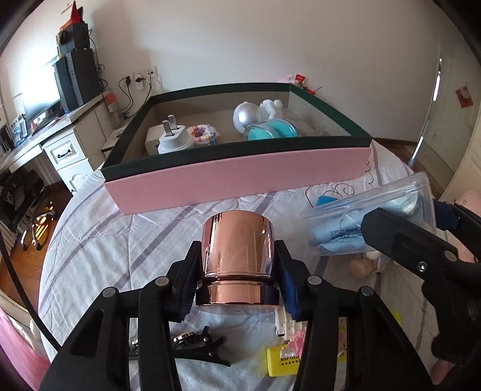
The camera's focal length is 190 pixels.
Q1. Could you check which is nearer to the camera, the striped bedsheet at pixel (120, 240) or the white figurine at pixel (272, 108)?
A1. the striped bedsheet

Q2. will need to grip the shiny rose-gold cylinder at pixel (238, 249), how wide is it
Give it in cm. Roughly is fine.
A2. about 4 centimeters

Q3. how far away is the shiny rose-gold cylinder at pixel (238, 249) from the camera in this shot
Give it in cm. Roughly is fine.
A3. about 9 centimeters

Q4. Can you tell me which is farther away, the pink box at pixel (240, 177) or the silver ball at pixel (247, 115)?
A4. the silver ball

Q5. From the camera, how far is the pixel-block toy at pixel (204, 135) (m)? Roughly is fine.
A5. about 0.22 meters

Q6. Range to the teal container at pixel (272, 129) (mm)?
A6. about 176 millimeters

